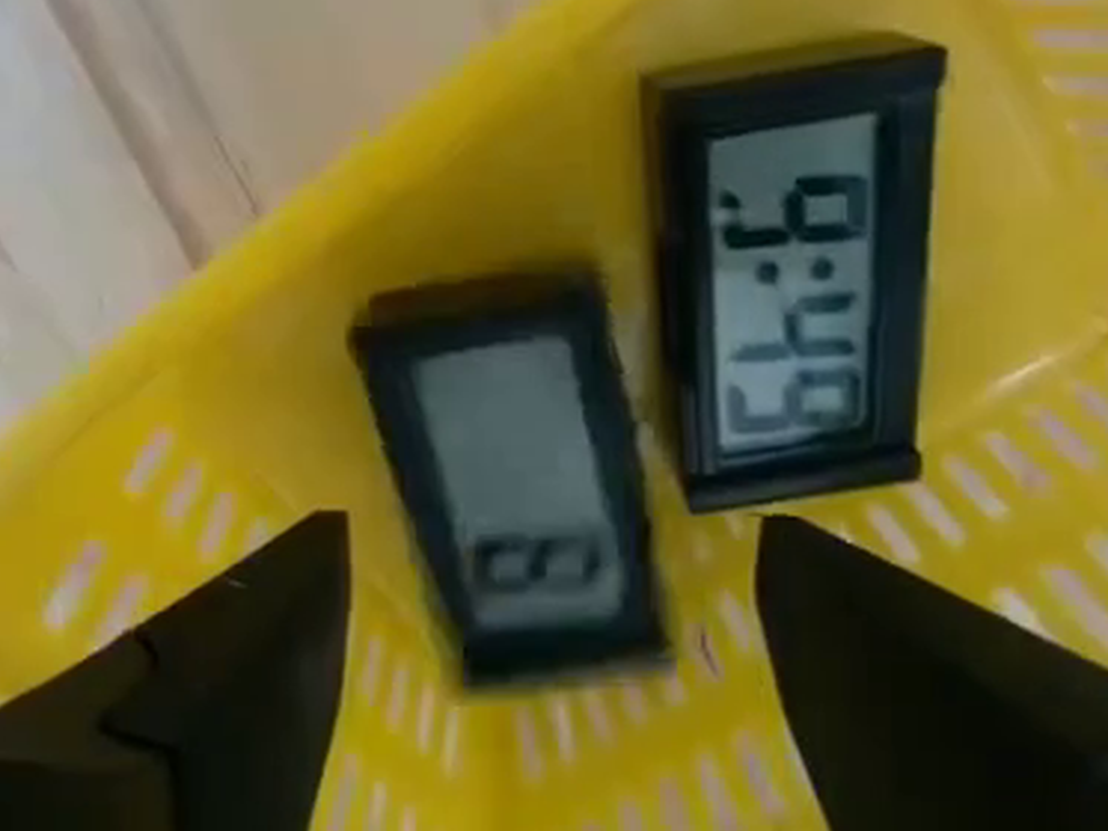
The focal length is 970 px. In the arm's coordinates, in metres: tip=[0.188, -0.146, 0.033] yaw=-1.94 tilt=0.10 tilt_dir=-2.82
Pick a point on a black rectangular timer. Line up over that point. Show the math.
Black rectangular timer: pixel (791, 132)
Where the gripper would land: (529, 447)
Error right in the picture ~ 0.033 m
Error up in the picture ~ 0.042 m
Picture right, in the arm's axes = (cos(yaw), sin(yaw)) = (cos(-1.94), sin(-1.94)) = (-0.361, -0.933)
Picture up, in the arm's axes = (-sin(yaw), cos(yaw)) = (0.933, -0.361)
Move = error right * picture right + error up * picture up = 0.033 * (-0.361, -0.933) + 0.042 * (0.933, -0.361) = (0.027, -0.046) m
Target = tip + move = (0.188, -0.146) + (0.027, -0.046) = (0.215, -0.192) m
Length of the move = sqrt(0.027**2 + (-0.046)**2) = 0.053 m
Lined up to begin with (within 0.02 m)? 0.053 >= 0.02, so no
